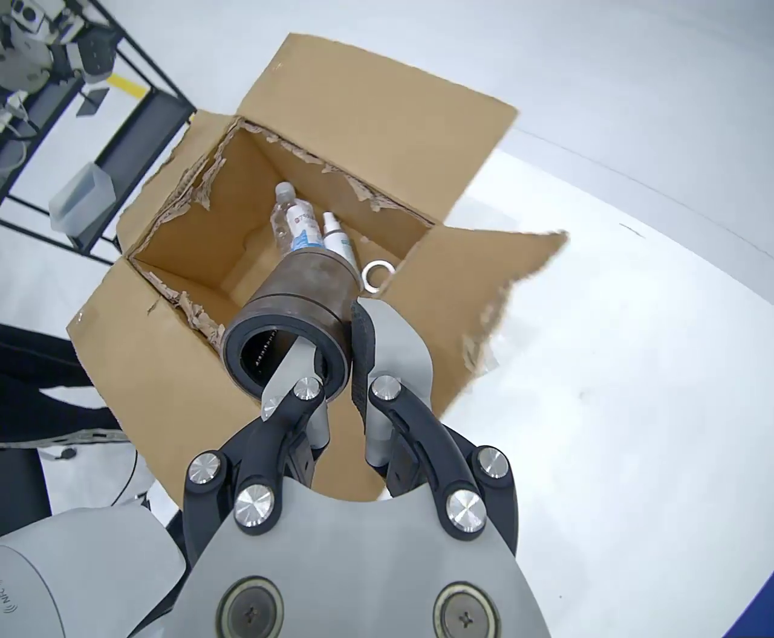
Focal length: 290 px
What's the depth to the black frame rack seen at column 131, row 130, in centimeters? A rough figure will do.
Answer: I'd estimate 121cm.
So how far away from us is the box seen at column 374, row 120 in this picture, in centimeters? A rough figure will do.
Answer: The box seen at column 374, row 120 sits about 29cm away.
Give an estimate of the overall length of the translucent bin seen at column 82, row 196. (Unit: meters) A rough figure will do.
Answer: Roughly 0.30m at its longest.
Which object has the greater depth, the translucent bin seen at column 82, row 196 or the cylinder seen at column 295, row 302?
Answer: I think the translucent bin.
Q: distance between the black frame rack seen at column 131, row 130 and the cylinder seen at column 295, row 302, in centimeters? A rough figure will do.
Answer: Approximately 168cm.
